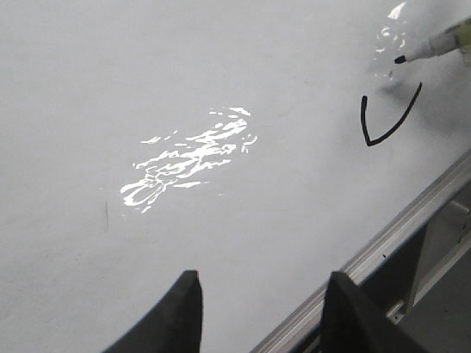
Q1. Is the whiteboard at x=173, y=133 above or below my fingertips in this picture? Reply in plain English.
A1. In the picture, the whiteboard at x=173, y=133 is above the fingertips.

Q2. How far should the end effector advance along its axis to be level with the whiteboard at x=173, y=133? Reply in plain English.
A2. The approach-axis offset between the TCP and the whiteboard at x=173, y=133 is 0.149 m.

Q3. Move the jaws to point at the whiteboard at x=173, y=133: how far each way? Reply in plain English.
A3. The gripper is lined up with the whiteboard at x=173, y=133 once it moves 0.051 m left and 0.010 m up.

